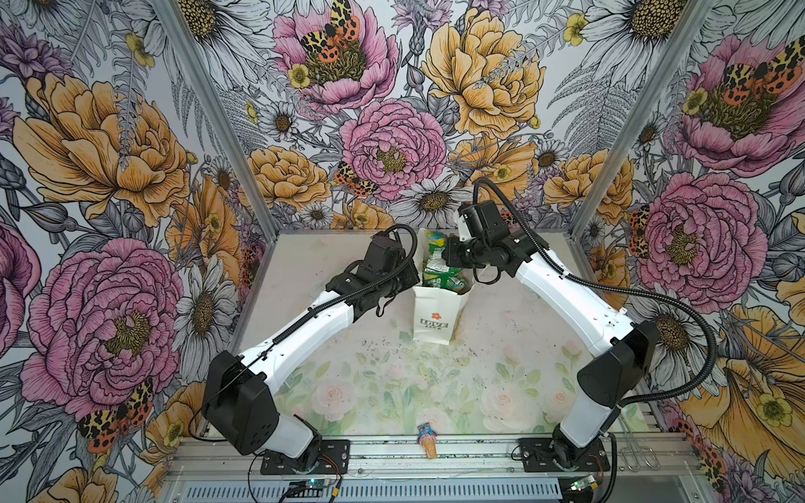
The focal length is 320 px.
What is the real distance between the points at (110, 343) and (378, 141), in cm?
80.2
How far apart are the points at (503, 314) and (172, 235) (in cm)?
92.1
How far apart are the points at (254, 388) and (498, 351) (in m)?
0.696
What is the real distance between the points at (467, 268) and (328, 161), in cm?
62.1
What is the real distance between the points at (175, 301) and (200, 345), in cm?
15.9
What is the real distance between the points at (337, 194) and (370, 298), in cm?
67.6
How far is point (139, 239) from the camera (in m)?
0.662
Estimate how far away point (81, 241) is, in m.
0.545
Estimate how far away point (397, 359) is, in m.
0.912
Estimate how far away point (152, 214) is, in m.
0.696
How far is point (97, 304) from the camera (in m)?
0.575
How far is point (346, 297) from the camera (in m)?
0.534
